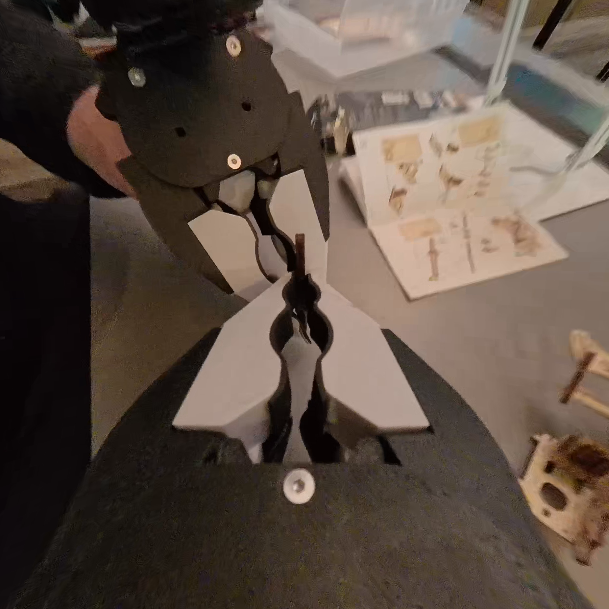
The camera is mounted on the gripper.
depth check: the point at (x=205, y=367) beyond the point at (x=540, y=334)?
Nope.
Tell me the depth offset from the point at (x=421, y=144) to the point at (x=465, y=99). Answer in cm.
15.5 cm.
does the camera sit more than 30 cm from the point at (x=242, y=205)
Nope.
I want the one farther from the camera, the point at (x=250, y=381) or the point at (x=310, y=197).
The point at (x=310, y=197).
Measure how far the point at (x=205, y=367) and the point at (x=242, y=205) are from each other. Answer in cm.
10.0 cm.
I want to know how far the point at (x=421, y=144) is from the point at (x=465, y=99). Answer in cm.
26.4 cm.
distance the point at (x=540, y=334) and the point at (x=250, y=381)
Answer in cm.
25.1 cm.
